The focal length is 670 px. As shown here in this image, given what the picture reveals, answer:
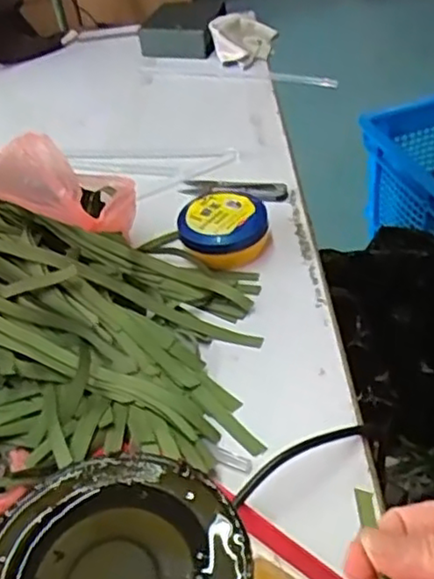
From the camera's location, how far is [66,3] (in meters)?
2.60

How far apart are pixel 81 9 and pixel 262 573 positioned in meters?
2.66

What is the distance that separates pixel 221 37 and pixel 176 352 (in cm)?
50.1

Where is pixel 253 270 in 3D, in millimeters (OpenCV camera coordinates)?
(30, -15, 538)

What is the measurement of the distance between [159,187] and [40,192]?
215 millimetres

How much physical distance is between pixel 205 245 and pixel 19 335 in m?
0.15

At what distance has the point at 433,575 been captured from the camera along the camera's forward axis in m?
0.25

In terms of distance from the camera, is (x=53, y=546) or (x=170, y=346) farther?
(x=170, y=346)

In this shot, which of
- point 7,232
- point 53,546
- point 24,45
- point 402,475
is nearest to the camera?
point 53,546

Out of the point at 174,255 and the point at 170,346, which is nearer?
the point at 170,346

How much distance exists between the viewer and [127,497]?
309mm

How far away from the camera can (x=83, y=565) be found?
11.45 inches

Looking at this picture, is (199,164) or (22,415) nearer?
(22,415)

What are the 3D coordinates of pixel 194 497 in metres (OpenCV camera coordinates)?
(-0.010, 0.093, 0.300)

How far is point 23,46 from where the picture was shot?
34.13 inches

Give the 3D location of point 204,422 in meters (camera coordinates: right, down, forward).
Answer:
(-0.008, 0.084, 0.424)

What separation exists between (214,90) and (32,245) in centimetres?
37.0

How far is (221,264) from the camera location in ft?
1.75

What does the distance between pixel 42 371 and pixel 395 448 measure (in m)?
0.83

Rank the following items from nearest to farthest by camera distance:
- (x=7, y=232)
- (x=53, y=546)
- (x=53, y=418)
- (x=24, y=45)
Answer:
(x=53, y=546) < (x=53, y=418) < (x=7, y=232) < (x=24, y=45)

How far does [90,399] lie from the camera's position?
437 mm

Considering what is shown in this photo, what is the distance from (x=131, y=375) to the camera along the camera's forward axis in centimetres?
44.0

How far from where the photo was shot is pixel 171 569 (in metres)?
0.28
